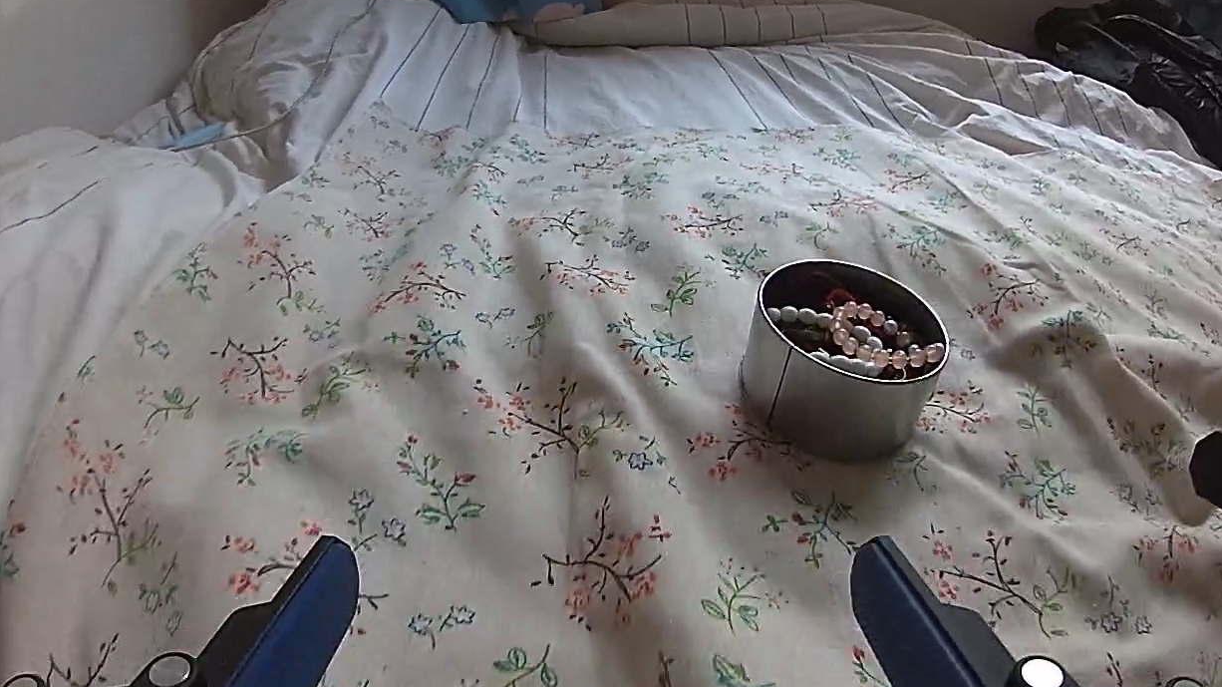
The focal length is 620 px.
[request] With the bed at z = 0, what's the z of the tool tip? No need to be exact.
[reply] 96 millimeters
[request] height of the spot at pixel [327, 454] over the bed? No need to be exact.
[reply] 27 millimeters
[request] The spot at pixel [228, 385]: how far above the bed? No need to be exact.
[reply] 30 millimeters
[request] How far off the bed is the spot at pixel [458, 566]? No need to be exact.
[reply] 0 millimeters
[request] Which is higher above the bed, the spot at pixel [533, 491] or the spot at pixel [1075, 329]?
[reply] The spot at pixel [1075, 329]
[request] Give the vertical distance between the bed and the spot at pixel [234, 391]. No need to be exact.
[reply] 29 millimeters
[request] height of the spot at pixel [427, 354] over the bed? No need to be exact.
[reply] 15 millimeters
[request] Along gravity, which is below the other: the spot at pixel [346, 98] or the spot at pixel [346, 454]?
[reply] The spot at pixel [346, 454]
